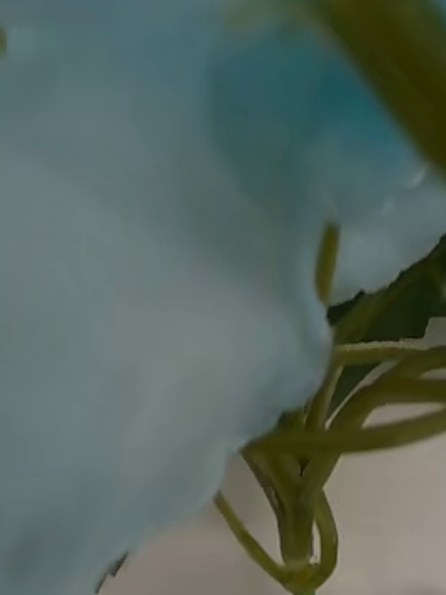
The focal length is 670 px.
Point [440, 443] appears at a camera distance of 4.7 inches.
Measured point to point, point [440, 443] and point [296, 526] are 1.2 inches apart.
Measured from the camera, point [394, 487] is 4.8 inches away.
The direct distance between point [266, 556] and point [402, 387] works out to 1.7 inches.
